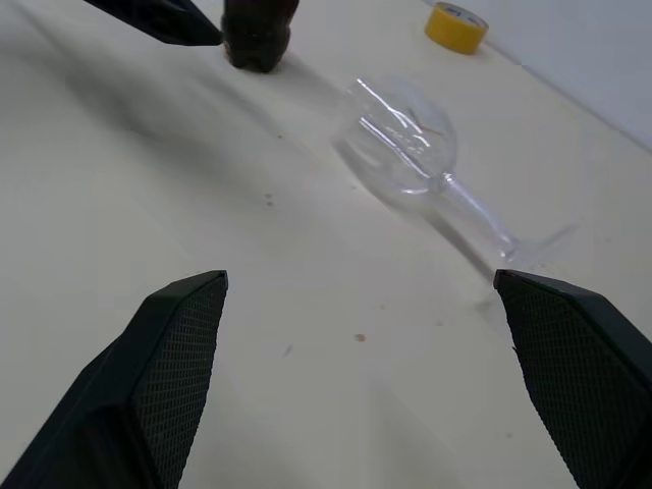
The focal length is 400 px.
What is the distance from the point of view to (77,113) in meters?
0.258

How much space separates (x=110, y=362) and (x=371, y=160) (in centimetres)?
29.5

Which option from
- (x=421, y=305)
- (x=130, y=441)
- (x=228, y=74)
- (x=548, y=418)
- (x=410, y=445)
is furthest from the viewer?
(x=228, y=74)

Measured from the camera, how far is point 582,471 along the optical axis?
70 mm

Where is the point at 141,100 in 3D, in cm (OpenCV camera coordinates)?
(-13.0, -10.6, 28.6)

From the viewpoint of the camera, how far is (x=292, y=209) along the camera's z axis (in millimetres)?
265

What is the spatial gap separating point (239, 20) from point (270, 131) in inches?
4.04

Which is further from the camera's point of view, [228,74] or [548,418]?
[228,74]

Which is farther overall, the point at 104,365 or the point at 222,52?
the point at 222,52

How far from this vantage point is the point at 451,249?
0.291 m

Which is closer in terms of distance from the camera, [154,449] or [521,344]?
[154,449]

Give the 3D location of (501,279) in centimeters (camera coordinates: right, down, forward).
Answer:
(4.5, 0.8, 9.9)

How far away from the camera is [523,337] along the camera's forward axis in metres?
0.090

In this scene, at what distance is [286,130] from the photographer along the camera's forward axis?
323 mm

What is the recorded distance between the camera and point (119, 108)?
0.273 meters

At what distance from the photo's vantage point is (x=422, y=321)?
23.7cm

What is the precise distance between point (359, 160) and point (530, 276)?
25.0cm

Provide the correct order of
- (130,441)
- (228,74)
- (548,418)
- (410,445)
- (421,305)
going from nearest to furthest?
(130,441)
(548,418)
(410,445)
(421,305)
(228,74)

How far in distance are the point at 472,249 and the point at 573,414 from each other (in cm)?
23.7

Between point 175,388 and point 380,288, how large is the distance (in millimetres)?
186

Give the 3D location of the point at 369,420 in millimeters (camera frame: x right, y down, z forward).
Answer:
(22, 79, 182)

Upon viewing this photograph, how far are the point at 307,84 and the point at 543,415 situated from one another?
0.360 m

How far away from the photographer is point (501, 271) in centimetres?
10.1
